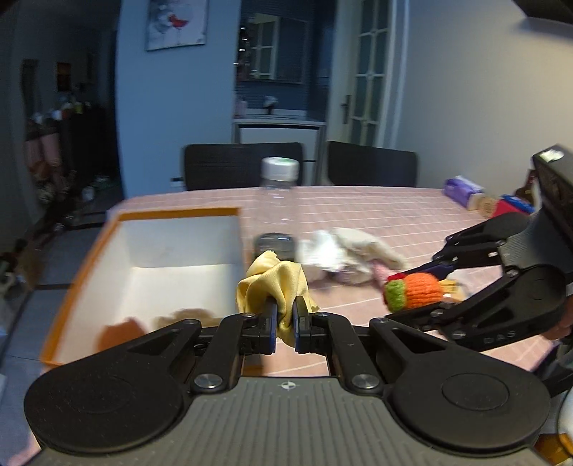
The distance from the camera to the surface at <166, 314> is 36 centimeters.
In this image, the depth of the surface at <414, 170> is roughly 102 centimeters.
In this image, the depth of the yellow cloth at <276, 283> is roughly 14 centimeters.
The surface at <377, 31> lies at roughly 132 centimeters from the camera.
Between the surface at <187, 88> and the surface at <106, 152>, the one more in the foreground is the surface at <187, 88>.
The image puts the surface at <462, 139> at a depth of 90 centimeters.
Looking through the camera, the surface at <442, 90> is about 93 centimeters away.
